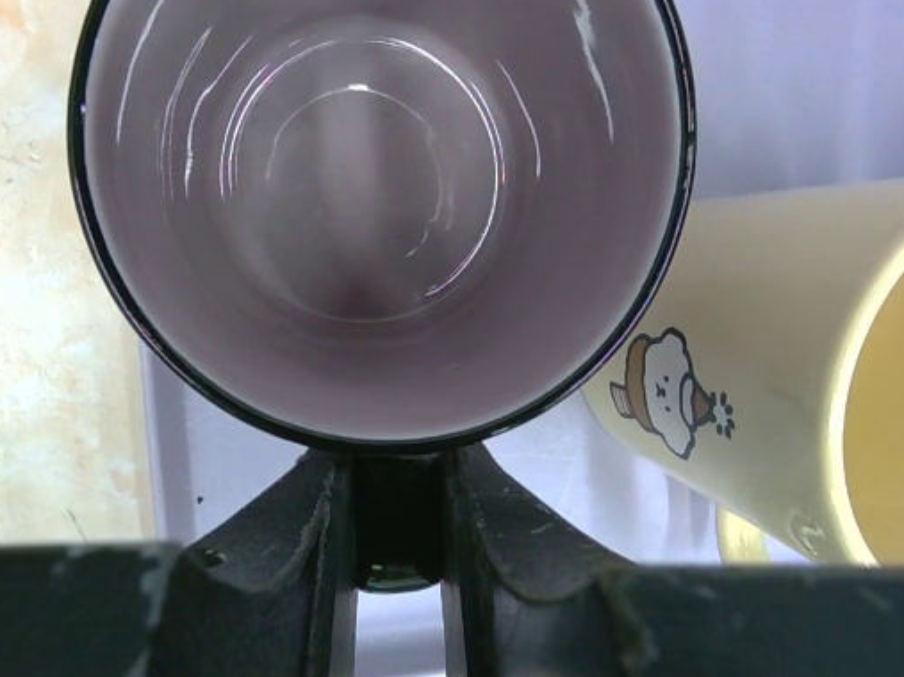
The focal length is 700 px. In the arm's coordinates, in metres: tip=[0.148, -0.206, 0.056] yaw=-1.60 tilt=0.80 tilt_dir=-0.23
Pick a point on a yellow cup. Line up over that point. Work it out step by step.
Yellow cup: at (787, 376)
Going straight down, the gripper lands at: (372, 389)
Gap right in the picture ≈ 0.058 m
Gap up in the picture ≈ 0.014 m
Picture right, in the arm's axes = (cos(yaw), sin(yaw)) = (cos(-1.60), sin(-1.60)) = (-0.029, -1.000)
Picture up, in the arm's axes = (-sin(yaw), cos(yaw)) = (1.000, -0.029)
Move = gap right × picture right + gap up × picture up = 0.058 × (-0.029, -1.000) + 0.014 × (1.000, -0.029) = (0.012, -0.058) m
Goal = tip + move = (0.148, -0.206) + (0.012, -0.058) = (0.160, -0.264) m
Length of the move = √(0.012² + (-0.058)²) = 0.059 m
Lined up already (within 0.02 m)? 0.059 ≥ 0.02, so no
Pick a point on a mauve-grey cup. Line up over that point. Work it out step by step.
Mauve-grey cup: at (382, 138)
Going straight down, the gripper lands at: (372, 389)
Gap right in the picture ≈ -0.001 m
Gap up in the picture ≈ 0.062 m
Picture right, in the arm's axes = (cos(yaw), sin(yaw)) = (cos(-1.60), sin(-1.60)) = (-0.029, -1.000)
Picture up, in the arm's axes = (-sin(yaw), cos(yaw)) = (1.000, -0.029)
Move = gap right × picture right + gap up × picture up = -0.001 × (-0.029, -1.000) + 0.062 × (1.000, -0.029) = (0.062, -0.001) m
Goal = tip + move = (0.148, -0.206) + (0.062, -0.001) = (0.210, -0.207) m
Length of the move = √(0.062² + (-0.001)²) = 0.062 m
Lined up already (within 0.02 m)? 0.062 ≥ 0.02, so no
